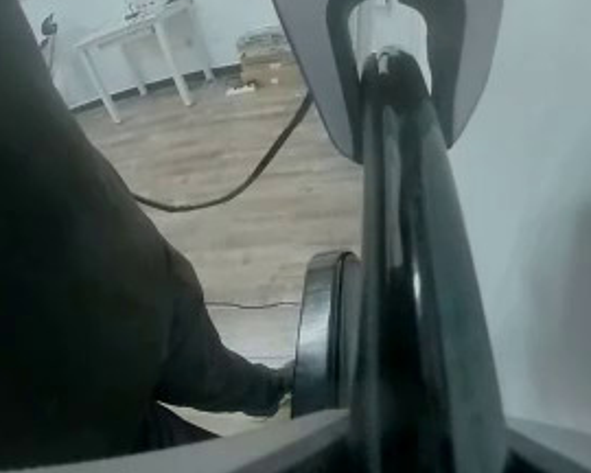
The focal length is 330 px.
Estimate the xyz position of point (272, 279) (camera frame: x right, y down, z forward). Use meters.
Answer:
(-0.103, 0.185, 1.495)

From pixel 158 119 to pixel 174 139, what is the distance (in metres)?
0.668

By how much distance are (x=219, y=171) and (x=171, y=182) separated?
1.190ft

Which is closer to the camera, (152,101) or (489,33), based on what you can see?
(489,33)

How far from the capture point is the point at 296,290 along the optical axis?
1.413 meters

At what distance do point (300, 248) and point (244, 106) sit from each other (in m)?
2.006

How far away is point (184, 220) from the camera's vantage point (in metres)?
2.001

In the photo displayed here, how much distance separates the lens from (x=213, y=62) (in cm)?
392.3

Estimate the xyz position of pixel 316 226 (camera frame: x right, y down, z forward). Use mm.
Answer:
(100, -49, 1665)

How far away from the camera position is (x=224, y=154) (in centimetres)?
249.2

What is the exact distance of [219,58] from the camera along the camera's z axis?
3.868 metres

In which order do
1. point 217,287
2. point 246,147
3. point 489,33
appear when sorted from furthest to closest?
1. point 246,147
2. point 217,287
3. point 489,33

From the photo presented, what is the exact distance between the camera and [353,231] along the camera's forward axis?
1.572 m

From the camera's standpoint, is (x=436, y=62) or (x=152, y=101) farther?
(x=152, y=101)

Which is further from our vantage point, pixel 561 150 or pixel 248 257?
pixel 248 257

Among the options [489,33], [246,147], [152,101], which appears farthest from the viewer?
[152,101]

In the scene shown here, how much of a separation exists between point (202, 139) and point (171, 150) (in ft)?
0.853

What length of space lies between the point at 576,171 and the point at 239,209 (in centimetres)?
182.1

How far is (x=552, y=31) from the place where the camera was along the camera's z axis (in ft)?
0.666

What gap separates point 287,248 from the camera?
1.606 m

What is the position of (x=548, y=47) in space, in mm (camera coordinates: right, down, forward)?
(210, -179, 213)

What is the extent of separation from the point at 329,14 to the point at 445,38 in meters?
0.062

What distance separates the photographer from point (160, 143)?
2934 millimetres
